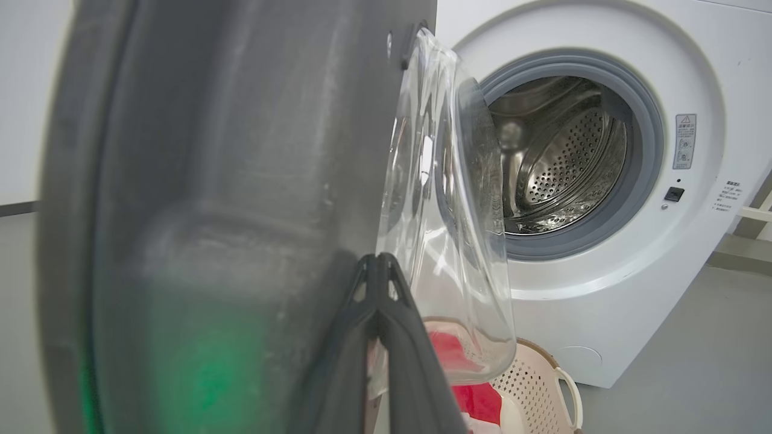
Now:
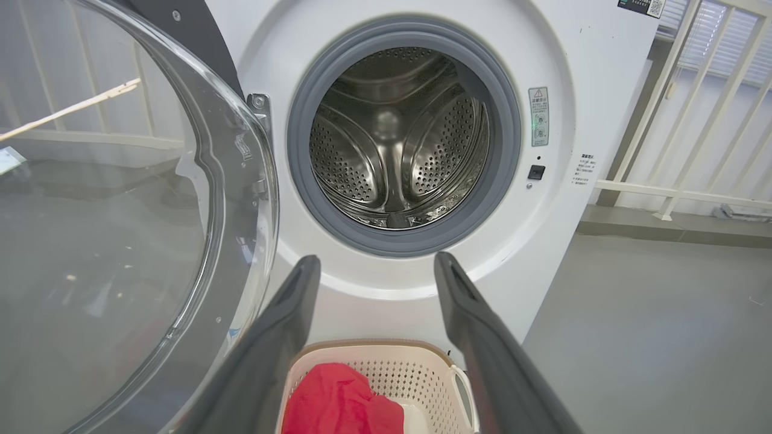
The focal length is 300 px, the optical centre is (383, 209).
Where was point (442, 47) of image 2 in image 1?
[594, 76]
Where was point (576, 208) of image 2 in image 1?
[713, 234]
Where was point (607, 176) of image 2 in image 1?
[751, 203]
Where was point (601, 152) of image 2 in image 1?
[749, 180]
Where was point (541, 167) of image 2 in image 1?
[680, 190]
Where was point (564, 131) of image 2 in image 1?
[710, 158]
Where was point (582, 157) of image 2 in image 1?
[728, 183]
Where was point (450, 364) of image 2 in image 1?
[554, 366]
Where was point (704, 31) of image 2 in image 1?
out of view
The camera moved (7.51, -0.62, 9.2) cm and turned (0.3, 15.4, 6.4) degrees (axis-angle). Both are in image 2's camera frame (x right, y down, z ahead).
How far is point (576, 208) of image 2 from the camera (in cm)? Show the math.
In image 1: (713, 234)
Lens distortion: too large to triangulate
Estimated depth ≈ 45.0 cm
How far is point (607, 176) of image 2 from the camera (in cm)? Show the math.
In image 1: (751, 203)
Lens distortion: too large to triangulate
Estimated depth ≈ 125.0 cm
